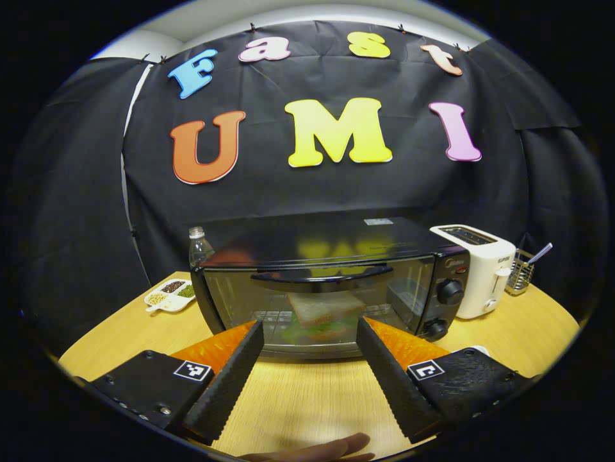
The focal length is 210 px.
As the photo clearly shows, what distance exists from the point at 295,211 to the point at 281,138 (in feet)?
0.957

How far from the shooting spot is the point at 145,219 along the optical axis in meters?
0.673

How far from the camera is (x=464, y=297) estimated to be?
26.5 cm

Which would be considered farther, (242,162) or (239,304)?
(242,162)

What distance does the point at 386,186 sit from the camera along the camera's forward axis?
63.5cm

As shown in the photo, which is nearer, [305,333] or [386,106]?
[305,333]

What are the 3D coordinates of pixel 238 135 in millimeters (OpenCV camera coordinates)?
(-248, -390, 631)

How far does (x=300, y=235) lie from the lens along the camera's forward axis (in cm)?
32.1

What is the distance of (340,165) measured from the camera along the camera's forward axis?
2.112 feet

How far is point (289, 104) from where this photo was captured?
0.609m

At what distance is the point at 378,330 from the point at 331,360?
0.207 metres

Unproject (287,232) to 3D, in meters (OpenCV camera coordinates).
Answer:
(-0.034, 0.003, 0.344)

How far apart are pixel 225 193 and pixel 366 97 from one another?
25.96 inches

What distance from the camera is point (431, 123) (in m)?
0.560

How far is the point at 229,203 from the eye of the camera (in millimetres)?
667

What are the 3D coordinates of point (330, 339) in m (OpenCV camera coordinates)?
(0.031, 0.166, 0.239)

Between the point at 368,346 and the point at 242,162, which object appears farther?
the point at 242,162

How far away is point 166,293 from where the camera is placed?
439mm

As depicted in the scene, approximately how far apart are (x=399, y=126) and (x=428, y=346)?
77.0 centimetres

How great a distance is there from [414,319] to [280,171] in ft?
1.985

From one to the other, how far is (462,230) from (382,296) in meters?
0.307

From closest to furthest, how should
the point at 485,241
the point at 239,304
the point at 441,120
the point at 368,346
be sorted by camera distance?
the point at 368,346 < the point at 239,304 < the point at 485,241 < the point at 441,120

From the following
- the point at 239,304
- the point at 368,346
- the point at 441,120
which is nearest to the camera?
the point at 368,346
